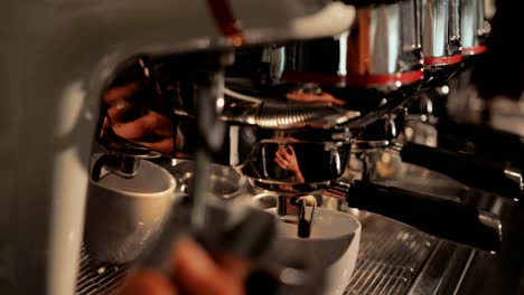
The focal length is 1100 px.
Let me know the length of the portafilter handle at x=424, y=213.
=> Around 12.7 cm
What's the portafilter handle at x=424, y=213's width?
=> Around 2.5 cm
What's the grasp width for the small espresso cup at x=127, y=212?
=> Around 8.4 cm
